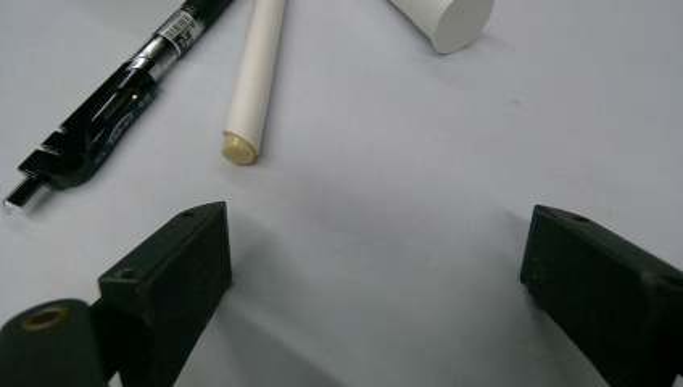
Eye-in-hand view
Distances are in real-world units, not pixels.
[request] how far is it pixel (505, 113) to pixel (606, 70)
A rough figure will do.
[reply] The 3D distance between pixel (505, 113) and pixel (606, 70) comes to 5 centimeters.
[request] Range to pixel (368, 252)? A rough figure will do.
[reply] Seen from the camera, pixel (368, 252) lies at a depth of 10 centimeters.
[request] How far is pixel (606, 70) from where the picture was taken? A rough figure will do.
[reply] Along the camera's viewing axis, pixel (606, 70) is 14 centimeters out.
